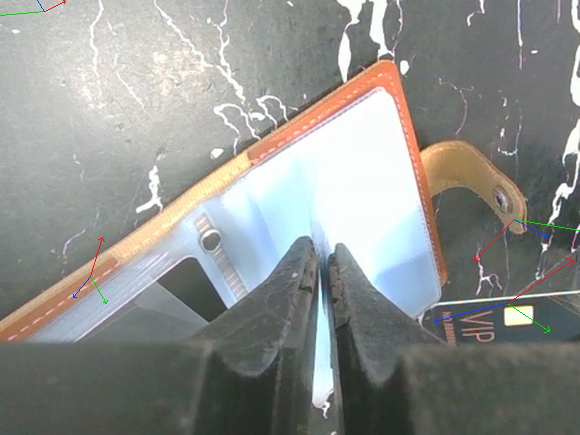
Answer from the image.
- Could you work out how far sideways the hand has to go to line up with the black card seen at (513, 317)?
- 61 millimetres right.
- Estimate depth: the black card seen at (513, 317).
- 169 millimetres.
